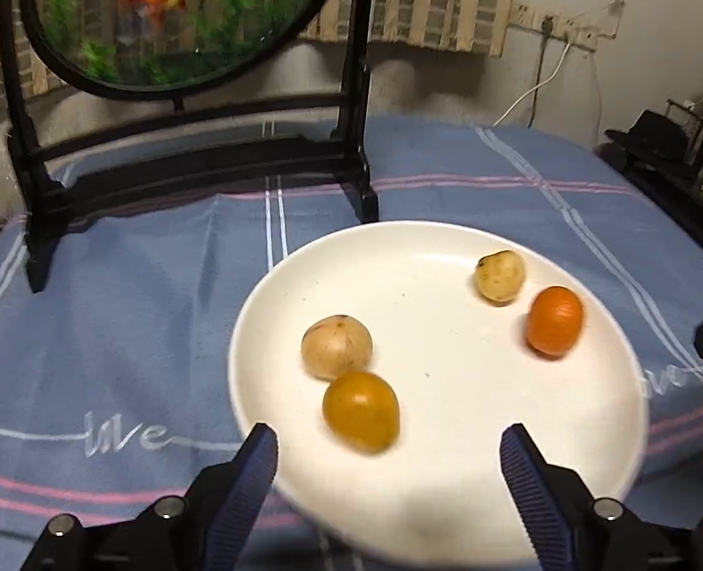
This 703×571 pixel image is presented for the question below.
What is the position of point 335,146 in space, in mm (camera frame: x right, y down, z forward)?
(-18, -143, 393)

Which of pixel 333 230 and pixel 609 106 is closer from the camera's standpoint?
pixel 333 230

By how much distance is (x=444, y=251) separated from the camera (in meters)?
0.311

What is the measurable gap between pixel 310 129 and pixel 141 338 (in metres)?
0.400

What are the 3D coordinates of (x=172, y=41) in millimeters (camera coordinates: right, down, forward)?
(-161, -218, 281)

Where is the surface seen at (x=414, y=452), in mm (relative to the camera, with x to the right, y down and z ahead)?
(32, 89, 198)

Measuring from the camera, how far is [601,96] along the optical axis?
1.019 meters

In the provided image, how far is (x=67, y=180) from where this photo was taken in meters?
0.431

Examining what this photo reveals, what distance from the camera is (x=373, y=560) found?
0.501ft

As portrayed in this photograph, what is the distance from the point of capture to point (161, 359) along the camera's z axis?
0.785ft

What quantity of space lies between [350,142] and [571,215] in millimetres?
251

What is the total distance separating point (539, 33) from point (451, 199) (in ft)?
2.986

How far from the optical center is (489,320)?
27.6 centimetres

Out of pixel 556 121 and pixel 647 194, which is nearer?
pixel 647 194

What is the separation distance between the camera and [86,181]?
334 mm

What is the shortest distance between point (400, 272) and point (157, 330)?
0.597 ft

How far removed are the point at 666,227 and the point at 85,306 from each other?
0.650 meters

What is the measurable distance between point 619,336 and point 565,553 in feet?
0.732

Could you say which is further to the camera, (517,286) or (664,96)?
(664,96)

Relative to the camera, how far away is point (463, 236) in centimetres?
31.2

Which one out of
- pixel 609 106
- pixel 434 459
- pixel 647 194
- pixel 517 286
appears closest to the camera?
pixel 434 459

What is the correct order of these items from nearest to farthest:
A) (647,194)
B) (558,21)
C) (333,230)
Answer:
(333,230) < (558,21) < (647,194)

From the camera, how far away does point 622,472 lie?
0.513 ft
